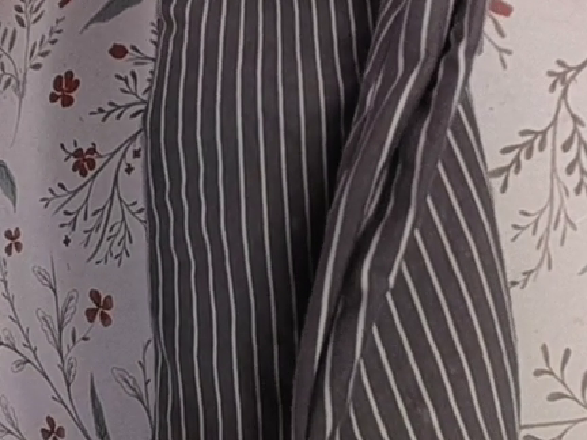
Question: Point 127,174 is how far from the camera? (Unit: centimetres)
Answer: 16.5 centimetres

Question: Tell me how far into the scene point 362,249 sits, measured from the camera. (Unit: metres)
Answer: 0.120 metres

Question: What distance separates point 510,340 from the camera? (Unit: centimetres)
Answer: 13.1 centimetres

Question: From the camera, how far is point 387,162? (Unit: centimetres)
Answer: 11.9 centimetres

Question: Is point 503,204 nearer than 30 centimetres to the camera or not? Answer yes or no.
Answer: Yes

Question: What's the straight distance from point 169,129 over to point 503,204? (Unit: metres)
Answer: 0.117 metres

